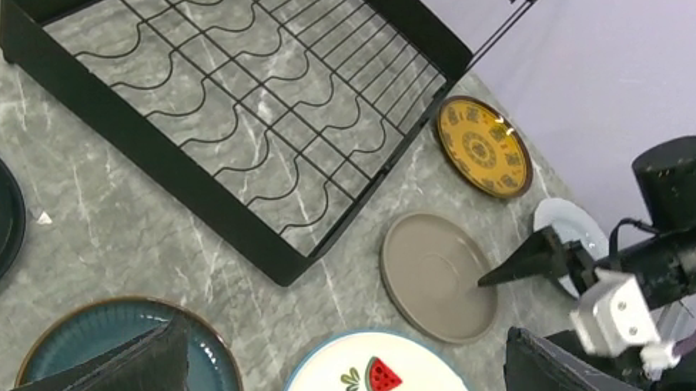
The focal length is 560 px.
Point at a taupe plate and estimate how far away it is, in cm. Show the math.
Pixel: (434, 263)
Edge pixels: (390, 229), (488, 328)
Size in the image = √((488 − 390)² + (328 − 229)²) = 139 px
True size ≈ 14.4 cm
Distance = focal length × true size / size in the image = 560 × 14.4 / 139 = 58.0 cm
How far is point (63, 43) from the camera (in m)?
0.45
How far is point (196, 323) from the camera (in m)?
0.41
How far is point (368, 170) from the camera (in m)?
0.58
